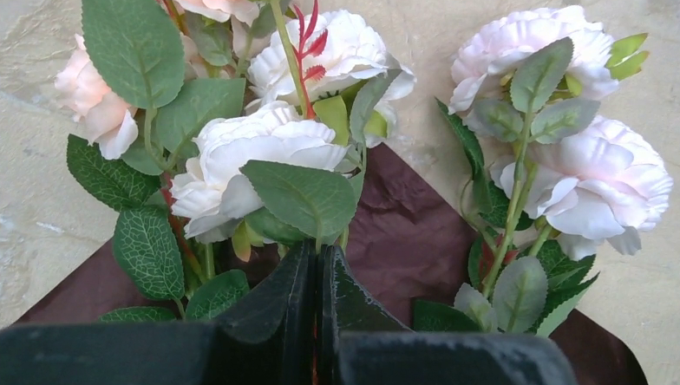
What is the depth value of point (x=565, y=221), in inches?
7.0 in.
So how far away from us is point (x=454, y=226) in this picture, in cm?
20.6 cm.
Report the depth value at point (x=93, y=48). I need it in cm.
13.1 cm.
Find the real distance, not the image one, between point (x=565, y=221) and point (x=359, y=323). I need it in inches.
5.7 in.
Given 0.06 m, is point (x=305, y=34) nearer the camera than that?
No.
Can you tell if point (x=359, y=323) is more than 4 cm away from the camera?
Yes.
